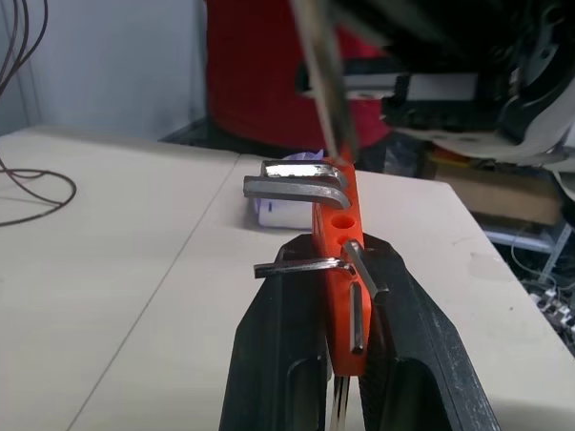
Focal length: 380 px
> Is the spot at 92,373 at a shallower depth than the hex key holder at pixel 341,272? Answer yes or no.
No
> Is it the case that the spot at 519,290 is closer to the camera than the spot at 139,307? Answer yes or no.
No
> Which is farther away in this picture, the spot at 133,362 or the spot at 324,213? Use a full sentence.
As for the spot at 133,362 and the spot at 324,213, the farther away is the spot at 133,362.
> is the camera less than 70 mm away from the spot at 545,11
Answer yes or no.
No
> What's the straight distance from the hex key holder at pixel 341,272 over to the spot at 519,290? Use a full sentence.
Measured point to point, the hex key holder at pixel 341,272 and the spot at 519,290 are 426 mm apart.
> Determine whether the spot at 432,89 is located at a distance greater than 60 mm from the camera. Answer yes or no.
Yes
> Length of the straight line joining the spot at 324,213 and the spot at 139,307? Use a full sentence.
The direct distance between the spot at 324,213 and the spot at 139,307 works out to 284 mm.
